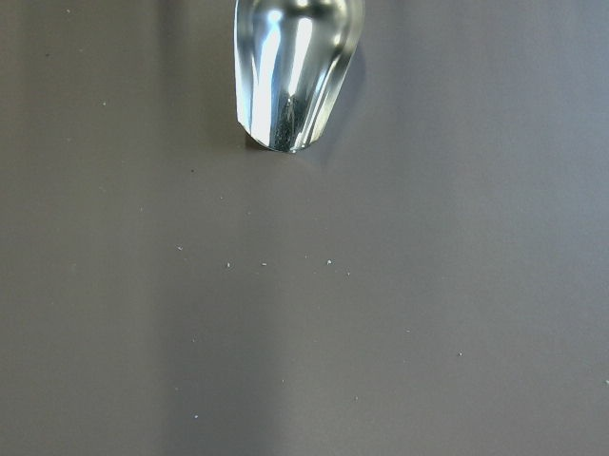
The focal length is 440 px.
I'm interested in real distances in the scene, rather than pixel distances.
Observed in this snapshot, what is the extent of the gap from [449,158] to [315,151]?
0.346 ft

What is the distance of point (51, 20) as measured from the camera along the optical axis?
15.04 inches

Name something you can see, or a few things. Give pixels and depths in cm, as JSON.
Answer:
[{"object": "metal scoop", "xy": [291, 66], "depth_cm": 33.7}]

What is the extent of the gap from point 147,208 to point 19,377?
0.561ft

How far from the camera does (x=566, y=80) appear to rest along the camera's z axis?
34.3 centimetres

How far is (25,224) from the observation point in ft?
1.202

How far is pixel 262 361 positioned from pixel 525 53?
319mm

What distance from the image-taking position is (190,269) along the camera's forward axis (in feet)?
1.157

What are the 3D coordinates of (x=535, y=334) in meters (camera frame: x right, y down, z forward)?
(0.172, 0.081, 0.329)

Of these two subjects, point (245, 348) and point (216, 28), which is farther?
point (216, 28)

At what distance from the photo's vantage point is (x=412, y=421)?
1.081 feet

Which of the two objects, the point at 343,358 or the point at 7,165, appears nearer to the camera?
the point at 343,358

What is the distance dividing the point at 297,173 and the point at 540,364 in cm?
23.4

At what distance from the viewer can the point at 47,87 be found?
1.235 feet

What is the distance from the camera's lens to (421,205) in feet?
1.127

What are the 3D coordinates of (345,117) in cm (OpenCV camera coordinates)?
(3.2, -8.8, 35.4)

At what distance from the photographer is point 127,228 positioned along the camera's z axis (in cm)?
36.0
